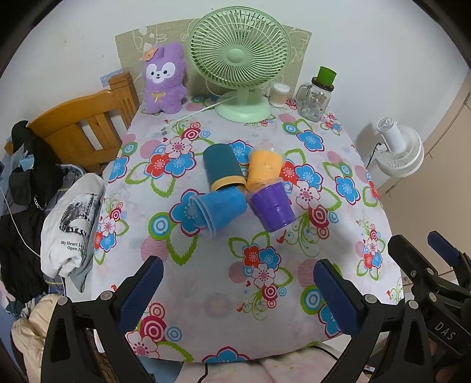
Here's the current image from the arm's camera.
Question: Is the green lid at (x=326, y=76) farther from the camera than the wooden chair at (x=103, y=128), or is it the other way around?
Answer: wooden chair

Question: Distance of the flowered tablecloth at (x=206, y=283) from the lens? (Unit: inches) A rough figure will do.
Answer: 11

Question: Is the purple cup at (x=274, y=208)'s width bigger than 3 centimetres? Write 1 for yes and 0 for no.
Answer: 1

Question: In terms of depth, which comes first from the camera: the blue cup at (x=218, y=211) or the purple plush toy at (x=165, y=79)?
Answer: blue cup

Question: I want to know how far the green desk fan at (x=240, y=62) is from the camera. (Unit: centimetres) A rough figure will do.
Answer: 28

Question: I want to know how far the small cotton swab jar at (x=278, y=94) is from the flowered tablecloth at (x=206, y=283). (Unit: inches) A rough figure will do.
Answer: 22

